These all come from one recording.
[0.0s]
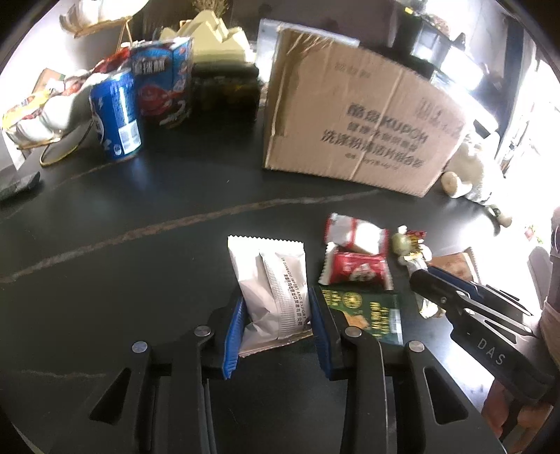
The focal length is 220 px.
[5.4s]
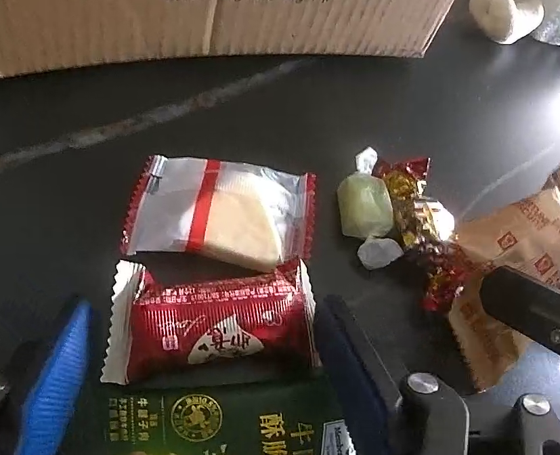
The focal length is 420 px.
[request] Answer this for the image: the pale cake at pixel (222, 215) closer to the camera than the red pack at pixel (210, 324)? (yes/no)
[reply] No
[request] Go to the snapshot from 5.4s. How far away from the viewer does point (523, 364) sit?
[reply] Maybe 151 millimetres.
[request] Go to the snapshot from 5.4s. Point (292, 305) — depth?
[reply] It's 117 millimetres away.
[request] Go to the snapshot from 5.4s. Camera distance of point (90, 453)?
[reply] I'd estimate 96 millimetres.
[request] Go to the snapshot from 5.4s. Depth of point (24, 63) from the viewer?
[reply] Somewhere near 138 millimetres.
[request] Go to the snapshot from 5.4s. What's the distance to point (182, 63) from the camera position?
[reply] About 175 millimetres from the camera.
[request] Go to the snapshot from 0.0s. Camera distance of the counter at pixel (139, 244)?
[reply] Roughly 156 millimetres.
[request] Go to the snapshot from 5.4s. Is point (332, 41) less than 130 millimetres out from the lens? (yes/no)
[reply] No
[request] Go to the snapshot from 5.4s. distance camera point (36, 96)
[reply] That's 148 millimetres.
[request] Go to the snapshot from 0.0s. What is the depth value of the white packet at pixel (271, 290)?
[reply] I'd estimate 109 millimetres.
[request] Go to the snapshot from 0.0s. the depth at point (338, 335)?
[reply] 76 millimetres from the camera.
